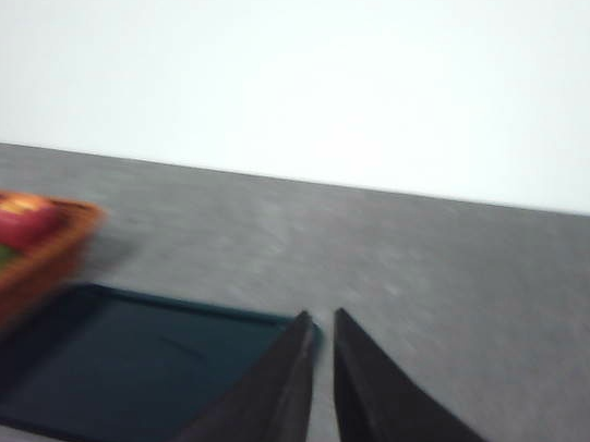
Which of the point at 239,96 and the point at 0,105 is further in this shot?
the point at 0,105

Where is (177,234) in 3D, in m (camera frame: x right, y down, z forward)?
(-0.147, 0.017, 0.624)

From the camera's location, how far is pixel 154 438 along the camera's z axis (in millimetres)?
349

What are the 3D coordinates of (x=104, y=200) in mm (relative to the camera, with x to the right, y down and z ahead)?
(-269, -29, 712)

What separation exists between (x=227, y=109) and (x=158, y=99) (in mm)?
119

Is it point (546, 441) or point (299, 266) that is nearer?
point (546, 441)

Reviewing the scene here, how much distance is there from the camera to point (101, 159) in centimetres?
86.5

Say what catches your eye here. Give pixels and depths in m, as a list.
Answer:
- dark plate (128,363): 0.415 m

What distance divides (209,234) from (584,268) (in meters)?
0.45

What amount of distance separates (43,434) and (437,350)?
31.4cm

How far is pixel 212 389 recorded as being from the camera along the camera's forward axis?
39.0cm

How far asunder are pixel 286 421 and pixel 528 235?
62.9 centimetres

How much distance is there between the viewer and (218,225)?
64.7cm

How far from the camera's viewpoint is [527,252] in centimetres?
59.4

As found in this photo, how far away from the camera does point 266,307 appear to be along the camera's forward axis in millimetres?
491

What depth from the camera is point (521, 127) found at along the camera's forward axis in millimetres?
664

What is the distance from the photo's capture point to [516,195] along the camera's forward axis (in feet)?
2.32

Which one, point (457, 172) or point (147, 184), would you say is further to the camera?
point (147, 184)
